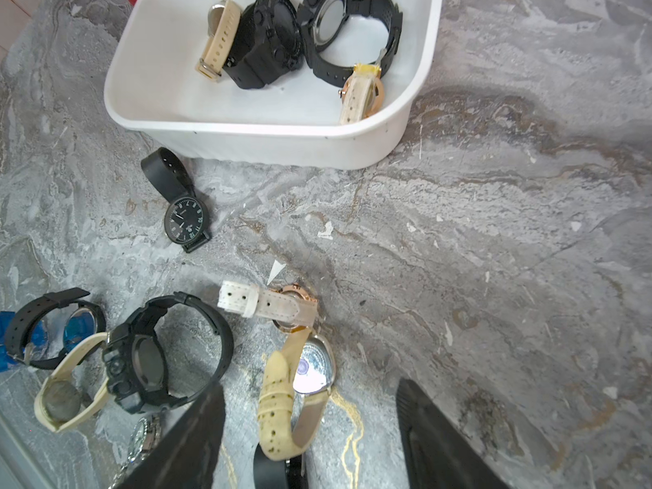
**To aim at the tan-strapped watch at x=222, y=33, where should the TCP go, across and up or down, in cm? Format: JSON Positive means right and up.**
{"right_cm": -8, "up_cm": 13}

**distance from camera to the tan-strapped watch at x=222, y=33, in cm? Format: JSON**
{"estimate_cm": 24}

**fingertips to the tan watch at x=62, y=374 under 14 cm? Format: JSON**
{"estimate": false}

